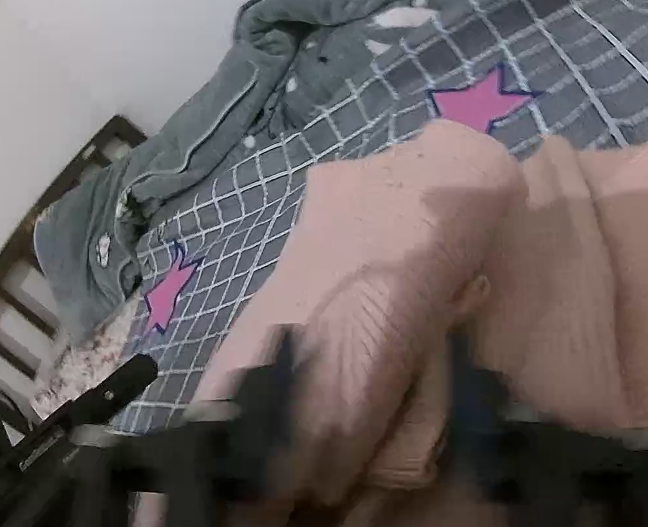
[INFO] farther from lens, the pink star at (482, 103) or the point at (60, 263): the point at (60, 263)
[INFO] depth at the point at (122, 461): 2.7 inches
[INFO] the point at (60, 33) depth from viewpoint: 37.5 inches
